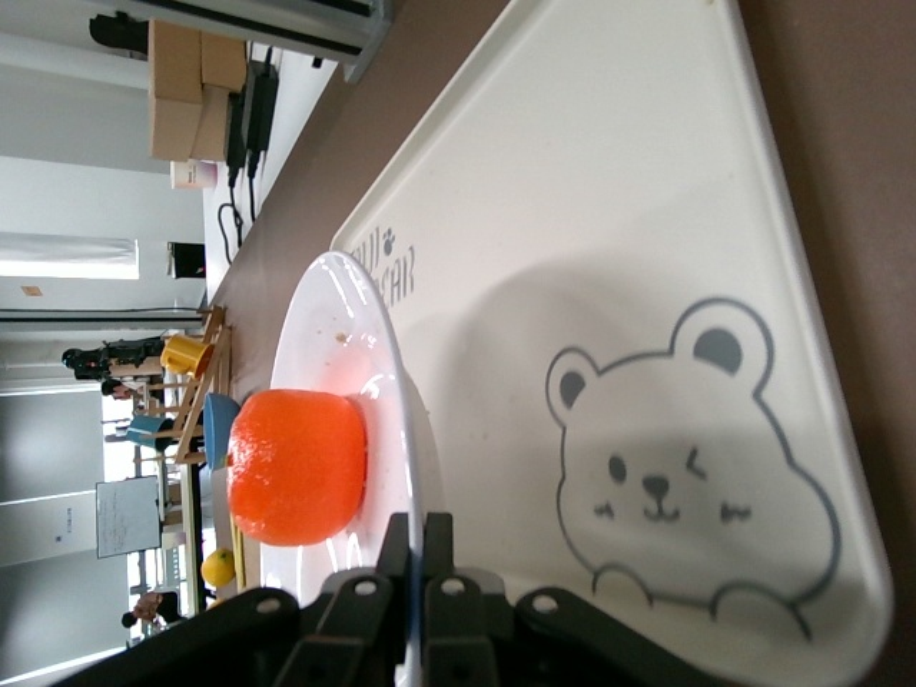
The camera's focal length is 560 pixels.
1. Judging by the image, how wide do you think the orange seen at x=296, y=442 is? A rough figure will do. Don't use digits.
six centimetres
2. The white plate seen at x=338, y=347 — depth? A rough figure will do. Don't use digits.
twenty-six centimetres
